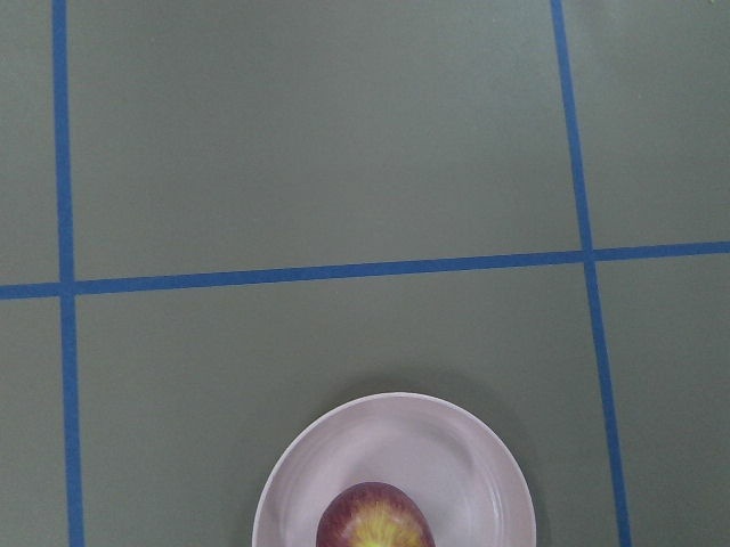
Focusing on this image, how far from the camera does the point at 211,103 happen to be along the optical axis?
412mm

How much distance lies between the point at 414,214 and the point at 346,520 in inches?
8.99

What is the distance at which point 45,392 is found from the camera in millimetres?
375

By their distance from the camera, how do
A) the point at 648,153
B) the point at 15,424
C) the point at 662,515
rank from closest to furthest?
the point at 15,424, the point at 662,515, the point at 648,153

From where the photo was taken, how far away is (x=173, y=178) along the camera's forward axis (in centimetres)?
40.2

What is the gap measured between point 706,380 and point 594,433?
0.363ft

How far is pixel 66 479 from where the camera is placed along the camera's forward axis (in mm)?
371

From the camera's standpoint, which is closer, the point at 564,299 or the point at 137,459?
the point at 137,459

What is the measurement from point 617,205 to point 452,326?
17.8 centimetres

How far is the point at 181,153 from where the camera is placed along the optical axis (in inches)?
15.94

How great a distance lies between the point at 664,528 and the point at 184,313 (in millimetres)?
415

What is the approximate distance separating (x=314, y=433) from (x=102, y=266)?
198 mm

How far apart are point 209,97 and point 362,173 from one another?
132mm

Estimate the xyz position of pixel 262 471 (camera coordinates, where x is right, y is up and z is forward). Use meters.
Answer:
(-0.075, -0.144, 0.389)

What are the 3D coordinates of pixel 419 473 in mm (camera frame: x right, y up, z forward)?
(41, -149, 399)

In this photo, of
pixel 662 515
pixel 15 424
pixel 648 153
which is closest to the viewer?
pixel 15 424

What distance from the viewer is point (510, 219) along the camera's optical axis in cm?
43.5

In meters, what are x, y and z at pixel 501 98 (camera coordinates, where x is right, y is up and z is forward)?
(0.114, 0.149, 0.444)

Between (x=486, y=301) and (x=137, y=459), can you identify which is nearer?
(x=137, y=459)

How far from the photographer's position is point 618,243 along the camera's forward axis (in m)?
0.445

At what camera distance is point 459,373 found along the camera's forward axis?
41.6 centimetres

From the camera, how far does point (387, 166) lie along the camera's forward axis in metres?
0.425

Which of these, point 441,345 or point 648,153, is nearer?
point 441,345
